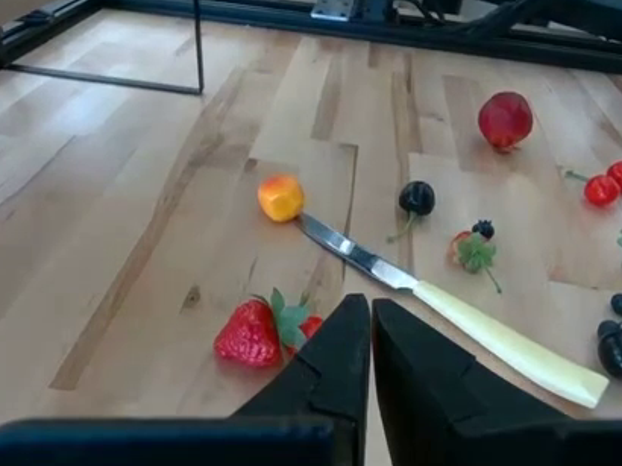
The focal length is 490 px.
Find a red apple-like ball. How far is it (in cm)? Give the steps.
Position in the image: (505, 119)
Opposite edges: (484, 137), (526, 102)
Apparent size = √((526 − 484)² + (137 − 102)²) = 55 px
Actual size ≈ 4.6 cm
Depth = focal length × actual size / apparent size = 490 × 4.6 / 55 = 41.0 cm
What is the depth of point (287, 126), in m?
0.446
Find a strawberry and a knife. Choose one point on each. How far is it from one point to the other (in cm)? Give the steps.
Strawberry: pixel (246, 342), depth ≈ 23.5 cm
Knife: pixel (559, 375), depth ≈ 24.5 cm
Difference across the image ≈ 15.6 cm
Depth difference = 24.5 − 23.5 = 1.0 cm
Distance = √(difference across the image² + depth difference²) = √(15.6² + 1.0²) = 15.6 cm
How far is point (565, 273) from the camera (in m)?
0.323
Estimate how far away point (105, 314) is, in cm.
26.2
